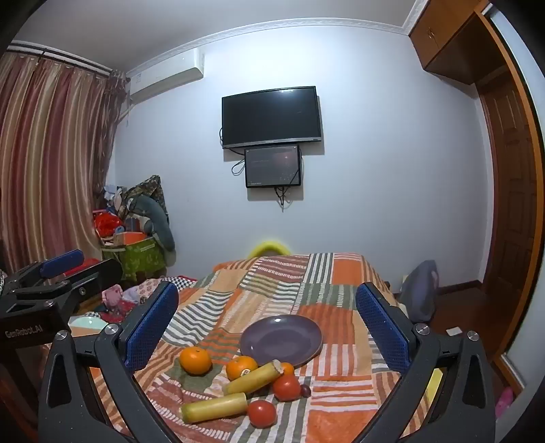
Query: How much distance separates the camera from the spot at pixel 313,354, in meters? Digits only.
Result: 0.37
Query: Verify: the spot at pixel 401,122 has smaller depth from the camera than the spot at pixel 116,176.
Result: Yes
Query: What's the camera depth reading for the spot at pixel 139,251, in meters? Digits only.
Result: 1.46
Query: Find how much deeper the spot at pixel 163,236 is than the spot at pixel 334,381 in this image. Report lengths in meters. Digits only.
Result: 1.35
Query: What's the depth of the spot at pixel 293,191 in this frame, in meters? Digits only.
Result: 1.50
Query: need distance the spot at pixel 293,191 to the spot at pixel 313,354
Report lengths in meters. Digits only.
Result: 1.25
